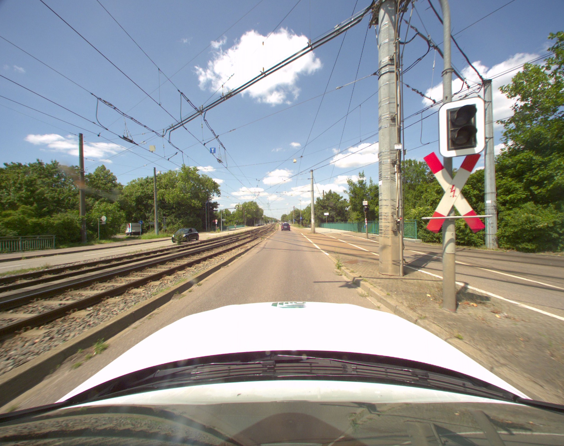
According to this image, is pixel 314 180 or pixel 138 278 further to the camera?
pixel 314 180

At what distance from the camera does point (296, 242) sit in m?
16.4

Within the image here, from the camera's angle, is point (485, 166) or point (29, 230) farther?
point (29, 230)

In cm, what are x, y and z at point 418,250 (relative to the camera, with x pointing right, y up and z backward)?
(667, -144, -1063)

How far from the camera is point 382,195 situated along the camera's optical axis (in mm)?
5858

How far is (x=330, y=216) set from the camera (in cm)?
5627

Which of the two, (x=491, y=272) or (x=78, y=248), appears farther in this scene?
(x=78, y=248)

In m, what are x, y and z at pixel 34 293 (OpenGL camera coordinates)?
(-5.34, -1.50, -4.48)

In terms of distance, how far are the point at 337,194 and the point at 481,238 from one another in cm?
4762

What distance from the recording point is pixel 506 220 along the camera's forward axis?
1026 cm

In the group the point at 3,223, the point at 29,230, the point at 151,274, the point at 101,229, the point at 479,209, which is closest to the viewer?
the point at 151,274

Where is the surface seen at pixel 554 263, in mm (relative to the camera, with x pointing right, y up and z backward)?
(9171, -1394, -7209)

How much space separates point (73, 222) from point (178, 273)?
22328 millimetres

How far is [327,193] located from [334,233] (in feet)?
101

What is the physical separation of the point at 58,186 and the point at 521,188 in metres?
41.5

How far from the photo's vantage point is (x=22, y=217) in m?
17.5

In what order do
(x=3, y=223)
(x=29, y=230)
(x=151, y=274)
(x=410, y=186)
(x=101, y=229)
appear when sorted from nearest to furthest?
1. (x=151, y=274)
2. (x=3, y=223)
3. (x=29, y=230)
4. (x=101, y=229)
5. (x=410, y=186)

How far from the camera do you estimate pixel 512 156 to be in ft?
36.7

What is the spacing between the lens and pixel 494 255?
8.93 meters

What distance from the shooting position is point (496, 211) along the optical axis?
1070cm

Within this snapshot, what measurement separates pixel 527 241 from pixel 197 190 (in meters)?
57.9

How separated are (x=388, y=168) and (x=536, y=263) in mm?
6552

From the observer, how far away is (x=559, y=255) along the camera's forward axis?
27.2 feet
